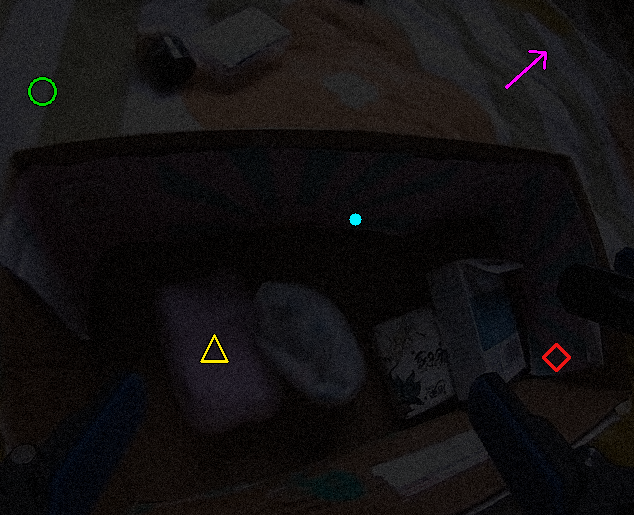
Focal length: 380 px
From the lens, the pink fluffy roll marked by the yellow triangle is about 18.0 centimetres away.
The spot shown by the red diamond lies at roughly 23.3 centimetres from the camera.
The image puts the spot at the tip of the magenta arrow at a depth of 44.8 centimetres.
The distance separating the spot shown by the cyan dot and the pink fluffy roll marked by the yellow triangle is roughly 11.5 centimetres.
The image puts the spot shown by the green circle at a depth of 23.8 centimetres.
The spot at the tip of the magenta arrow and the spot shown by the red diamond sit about 46.8 centimetres from each other.
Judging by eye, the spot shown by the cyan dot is 23.8 centimetres from the camera.
